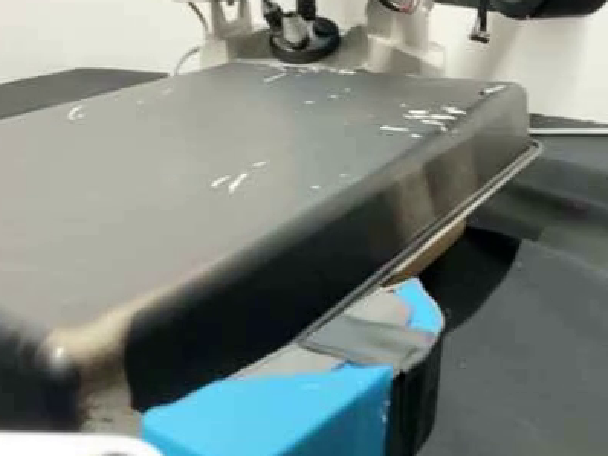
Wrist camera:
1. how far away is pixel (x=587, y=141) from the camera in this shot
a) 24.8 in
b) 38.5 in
a
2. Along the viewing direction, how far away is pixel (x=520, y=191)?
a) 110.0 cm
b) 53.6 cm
b
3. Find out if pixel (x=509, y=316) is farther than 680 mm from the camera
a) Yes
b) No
b
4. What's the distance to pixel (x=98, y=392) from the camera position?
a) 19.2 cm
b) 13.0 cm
a
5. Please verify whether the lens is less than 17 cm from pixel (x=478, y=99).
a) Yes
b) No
b
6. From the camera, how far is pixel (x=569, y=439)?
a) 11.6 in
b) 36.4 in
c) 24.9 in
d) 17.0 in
a
